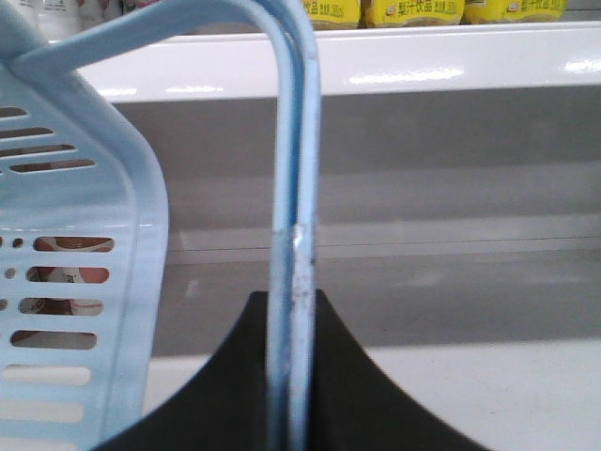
Q: Are the camera and the spot at pixel (565, 254) separated by more than 100 cm? Reply YES or NO.
A: NO.
Q: Need depth of the spot at pixel (19, 298) from the camera. Report lengths in centimeters.
A: 22.7 cm.
Q: Would you say the spot at pixel (561, 140) or the spot at pixel (138, 178) is farther from the camera?
A: The spot at pixel (561, 140).
Q: What distance separates the spot at pixel (351, 373) from the camera (centimeters)?
A: 7.7 cm.
Q: 50 cm — is the spot at pixel (131, 162) closer than that to the camera? Reply YES or NO.
A: YES.
